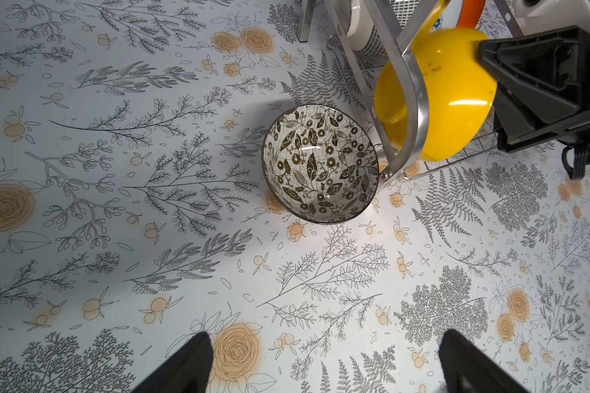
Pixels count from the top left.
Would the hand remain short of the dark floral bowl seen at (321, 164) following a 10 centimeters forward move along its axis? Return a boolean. true
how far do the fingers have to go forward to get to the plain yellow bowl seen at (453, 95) 0.130 meters forward.
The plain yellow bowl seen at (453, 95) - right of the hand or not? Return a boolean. true
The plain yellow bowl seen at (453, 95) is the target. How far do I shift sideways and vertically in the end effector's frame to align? 0.097 meters right and 0.079 meters up.
